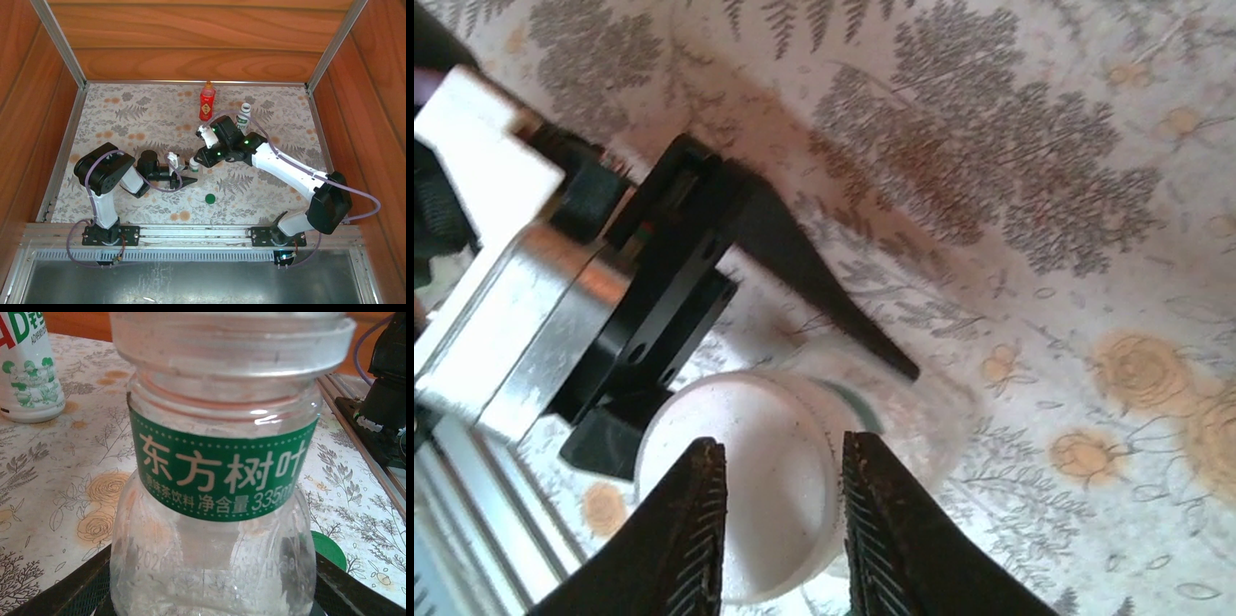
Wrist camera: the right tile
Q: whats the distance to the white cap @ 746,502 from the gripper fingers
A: 9 millimeters
